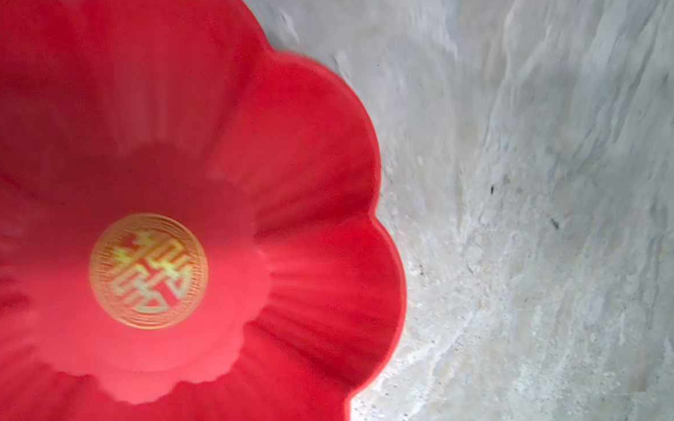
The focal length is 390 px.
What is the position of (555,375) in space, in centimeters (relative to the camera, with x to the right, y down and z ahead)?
(15.9, 11.7, 30.5)

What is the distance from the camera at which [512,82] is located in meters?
0.306

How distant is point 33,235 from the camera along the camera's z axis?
0.173 meters

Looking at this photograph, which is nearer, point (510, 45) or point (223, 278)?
point (223, 278)

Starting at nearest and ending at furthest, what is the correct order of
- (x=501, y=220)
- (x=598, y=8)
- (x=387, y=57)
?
(x=387, y=57), (x=501, y=220), (x=598, y=8)

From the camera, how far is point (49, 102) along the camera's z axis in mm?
168

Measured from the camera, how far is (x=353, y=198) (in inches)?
8.46

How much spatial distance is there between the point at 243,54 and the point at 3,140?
0.119 metres

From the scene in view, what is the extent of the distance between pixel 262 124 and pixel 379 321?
118mm

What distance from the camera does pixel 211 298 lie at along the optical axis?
212 mm

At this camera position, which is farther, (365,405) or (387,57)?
(387,57)

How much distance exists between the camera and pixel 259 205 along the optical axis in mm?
226

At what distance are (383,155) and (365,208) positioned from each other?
0.204ft

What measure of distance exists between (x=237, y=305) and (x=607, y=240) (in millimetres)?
284

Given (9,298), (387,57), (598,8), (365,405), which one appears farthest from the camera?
(598,8)

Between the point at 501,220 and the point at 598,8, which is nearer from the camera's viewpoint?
the point at 501,220

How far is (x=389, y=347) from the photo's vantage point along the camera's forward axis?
0.641 feet

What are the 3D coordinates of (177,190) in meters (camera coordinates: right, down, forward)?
(-0.090, -0.010, 0.210)

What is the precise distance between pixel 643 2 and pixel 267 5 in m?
0.293

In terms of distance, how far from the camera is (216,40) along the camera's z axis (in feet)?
0.625

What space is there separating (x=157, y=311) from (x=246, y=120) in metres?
0.111

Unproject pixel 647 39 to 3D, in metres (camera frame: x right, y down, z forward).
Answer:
(0.229, -0.117, 0.358)

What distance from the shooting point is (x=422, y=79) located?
0.912ft
